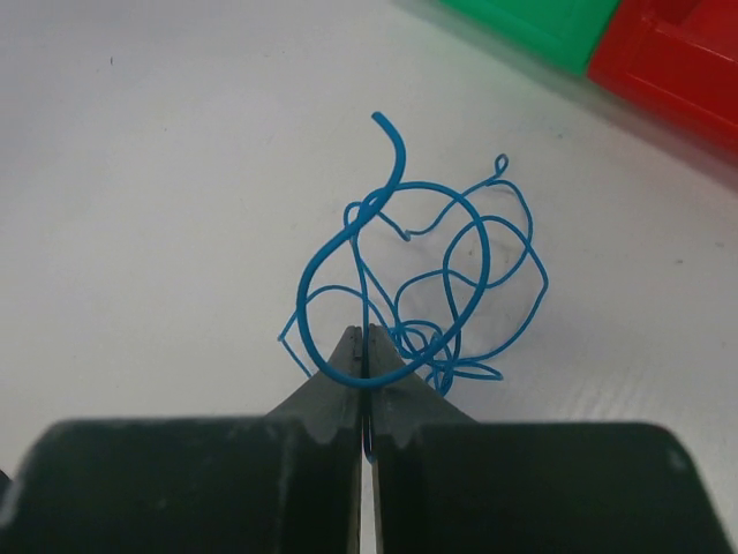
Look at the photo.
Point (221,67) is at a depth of 29.2 centimetres.
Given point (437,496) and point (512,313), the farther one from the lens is point (512,313).
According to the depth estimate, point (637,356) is 18.4 centimetres from the camera.
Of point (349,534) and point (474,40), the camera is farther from point (474,40).
